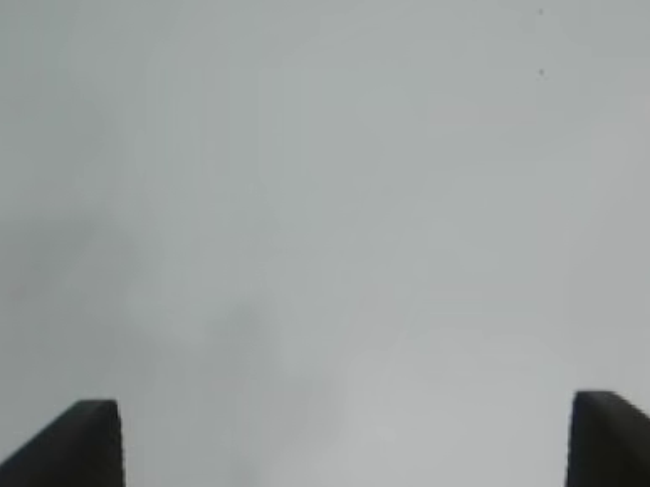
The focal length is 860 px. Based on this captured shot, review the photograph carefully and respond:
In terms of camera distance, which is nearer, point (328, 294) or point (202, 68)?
point (328, 294)

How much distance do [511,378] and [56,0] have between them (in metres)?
0.378

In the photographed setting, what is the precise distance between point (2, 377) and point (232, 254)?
0.115 metres

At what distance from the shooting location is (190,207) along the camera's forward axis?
0.436m

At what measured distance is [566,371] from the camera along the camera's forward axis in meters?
0.372

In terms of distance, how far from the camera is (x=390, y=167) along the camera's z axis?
45.4 cm

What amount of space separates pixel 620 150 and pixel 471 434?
7.57 inches

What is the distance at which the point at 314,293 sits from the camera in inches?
15.77

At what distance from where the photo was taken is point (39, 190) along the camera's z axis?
0.443 meters

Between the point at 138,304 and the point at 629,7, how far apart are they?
358mm

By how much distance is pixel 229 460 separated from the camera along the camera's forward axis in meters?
0.346

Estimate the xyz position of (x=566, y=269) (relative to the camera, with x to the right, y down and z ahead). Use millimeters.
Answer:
(114, 12, 408)

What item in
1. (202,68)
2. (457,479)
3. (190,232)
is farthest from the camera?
(202,68)

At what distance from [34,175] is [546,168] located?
0.268 m

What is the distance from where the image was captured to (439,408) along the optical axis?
1.184ft

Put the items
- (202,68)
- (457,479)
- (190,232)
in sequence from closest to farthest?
(457,479) < (190,232) < (202,68)

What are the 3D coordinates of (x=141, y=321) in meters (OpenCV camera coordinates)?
(-0.083, 0.035, 0.390)

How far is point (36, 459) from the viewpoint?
10.0 cm

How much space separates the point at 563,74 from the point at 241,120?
0.189 meters

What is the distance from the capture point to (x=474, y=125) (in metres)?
0.475

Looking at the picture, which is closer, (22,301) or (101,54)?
(22,301)

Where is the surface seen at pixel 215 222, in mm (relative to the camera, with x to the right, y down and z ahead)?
(-55, -11, 429)
